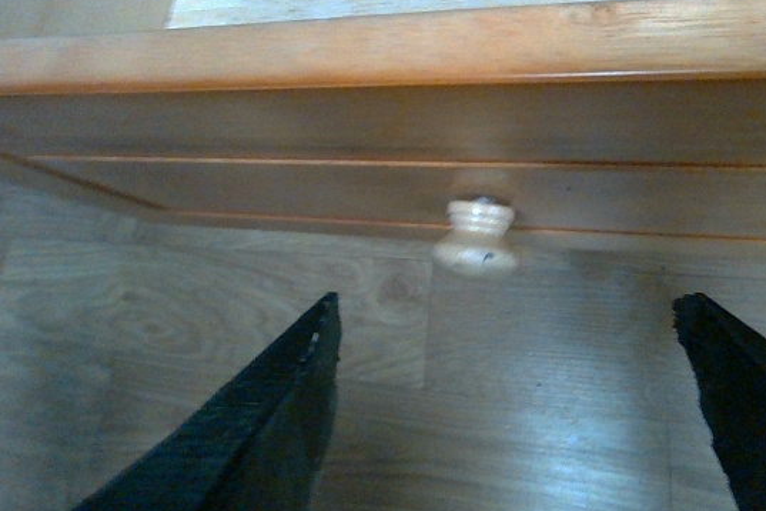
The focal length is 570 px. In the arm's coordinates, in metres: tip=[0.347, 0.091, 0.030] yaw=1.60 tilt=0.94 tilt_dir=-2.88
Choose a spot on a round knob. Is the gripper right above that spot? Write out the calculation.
Round knob: pixel (474, 250)
Where the gripper would land: (607, 383)
Gap right in the picture ≈ -0.015 m
Gap up in the picture ≈ 0.021 m
Picture right, in the arm's axes = (cos(yaw), sin(yaw)) = (cos(1.60), sin(1.60)) = (-0.029, 1.000)
Picture up, in the arm's axes = (-sin(yaw), cos(yaw)) = (-1.000, -0.029)
Move = gap right · picture right + gap up · picture up = -0.015 · (-0.029, 1.000) + 0.021 · (-1.000, -0.029) = (-0.021, -0.016) m
Goal = tip + move = (0.347, 0.091) + (-0.021, -0.016) = (0.326, 0.075) m
Length of the move = √((-0.021)² + (-0.016)²) = 0.026 m
Lined up (within 0.02 m)? 0.026 ≥ 0.02, so no
